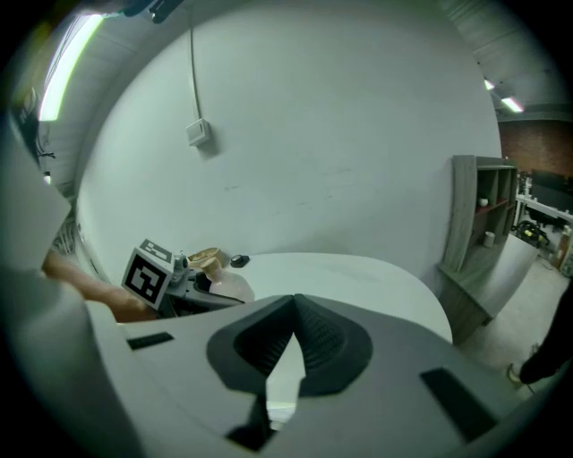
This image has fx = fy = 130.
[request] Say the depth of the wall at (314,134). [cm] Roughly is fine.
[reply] 43 cm
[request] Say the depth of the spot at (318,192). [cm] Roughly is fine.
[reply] 51 cm
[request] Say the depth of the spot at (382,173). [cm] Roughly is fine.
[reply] 46 cm
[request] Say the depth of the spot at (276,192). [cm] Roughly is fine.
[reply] 52 cm
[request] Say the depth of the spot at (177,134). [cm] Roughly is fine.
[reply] 45 cm
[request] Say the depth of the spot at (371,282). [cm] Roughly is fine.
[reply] 31 cm
